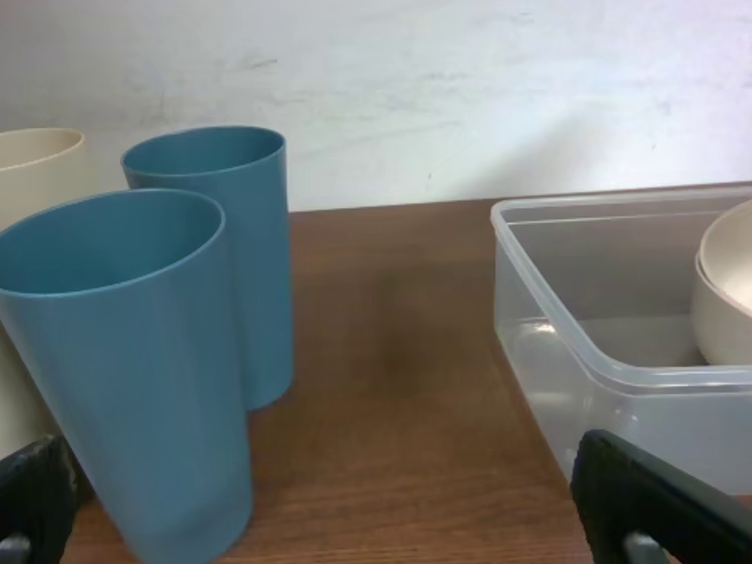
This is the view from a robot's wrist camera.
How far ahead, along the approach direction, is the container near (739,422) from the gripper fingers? 108 mm.
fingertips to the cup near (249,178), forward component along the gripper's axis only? 197 mm.
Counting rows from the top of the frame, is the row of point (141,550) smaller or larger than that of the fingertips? Larger.
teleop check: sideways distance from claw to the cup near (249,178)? Left 42 mm.
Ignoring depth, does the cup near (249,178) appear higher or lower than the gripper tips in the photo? Higher.
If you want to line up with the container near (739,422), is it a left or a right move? Right.
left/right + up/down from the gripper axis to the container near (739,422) Right 184 mm, down 88 mm.
